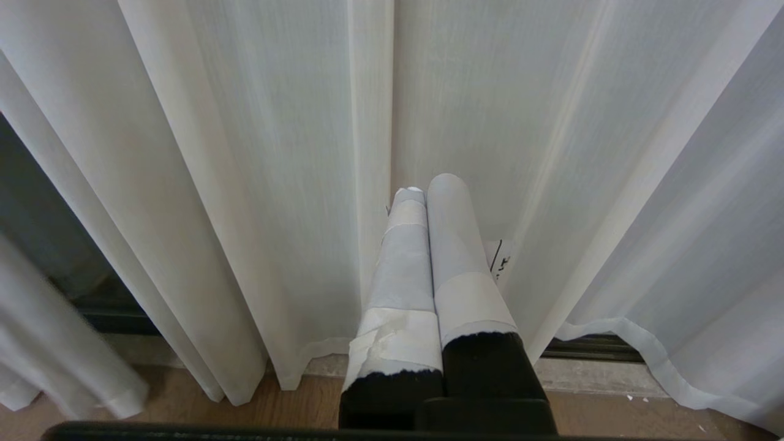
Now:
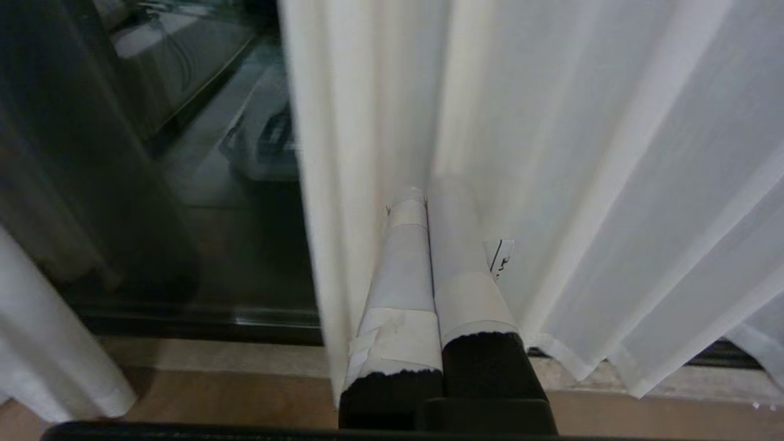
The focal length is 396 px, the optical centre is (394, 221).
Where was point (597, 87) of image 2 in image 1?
[325, 65]
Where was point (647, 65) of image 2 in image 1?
[350, 40]
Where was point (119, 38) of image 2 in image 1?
out of view
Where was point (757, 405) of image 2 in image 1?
[631, 398]
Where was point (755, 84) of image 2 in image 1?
[489, 62]
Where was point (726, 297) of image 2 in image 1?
[554, 287]
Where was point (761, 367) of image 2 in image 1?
[642, 361]
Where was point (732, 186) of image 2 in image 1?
[521, 170]
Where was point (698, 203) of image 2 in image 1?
[495, 188]
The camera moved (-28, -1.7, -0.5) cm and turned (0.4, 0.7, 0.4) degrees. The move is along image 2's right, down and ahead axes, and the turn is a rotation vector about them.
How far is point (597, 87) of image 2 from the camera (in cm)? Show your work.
Match in image 1: (325, 65)
Lens distortion: small
With the camera's turn undone = (325, 65) rotated by (-0.4, -0.7, -0.4) degrees = (319, 68)
Parallax in x = 319 - 597 = -278 px
Pixels from centre = 319 - 394 = -75 px
Depth = (focal length × move right - pixels from centre × move ahead) / parallax = (396 × (-28) - (-75) × (-0.5)) / (-278) = (-11088 - 37.5) / (-278) = -11125.5 / (-278) = 40.0 cm
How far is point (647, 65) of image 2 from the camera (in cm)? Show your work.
Match in image 1: (350, 40)
Lens distortion: small
With the camera's turn undone = (350, 40) rotated by (-0.4, -0.7, -0.4) degrees = (344, 43)
Parallax in x = 344 - 647 = -303 px
Pixels from centre = 344 - 394 = -50 px
Depth = (focal length × move right - pixels from centre × move ahead) / parallax = (396 × (-28) - (-50) × (-0.5)) / (-303) = (-11088 - 25) / (-303) = -11113 / (-303) = 36.7 cm
